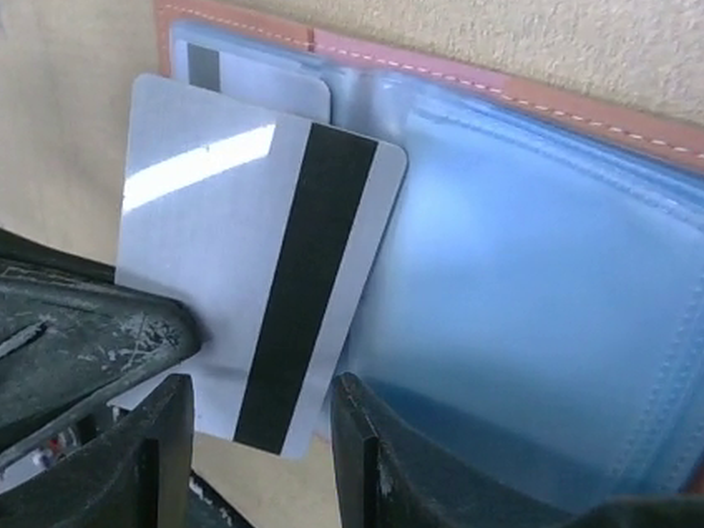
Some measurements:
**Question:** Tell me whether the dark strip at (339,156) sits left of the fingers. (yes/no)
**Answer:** no

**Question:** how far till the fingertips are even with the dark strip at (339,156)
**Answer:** 2.0 cm

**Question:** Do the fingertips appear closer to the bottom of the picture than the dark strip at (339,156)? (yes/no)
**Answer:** yes

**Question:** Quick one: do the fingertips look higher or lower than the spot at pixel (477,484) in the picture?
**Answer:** higher

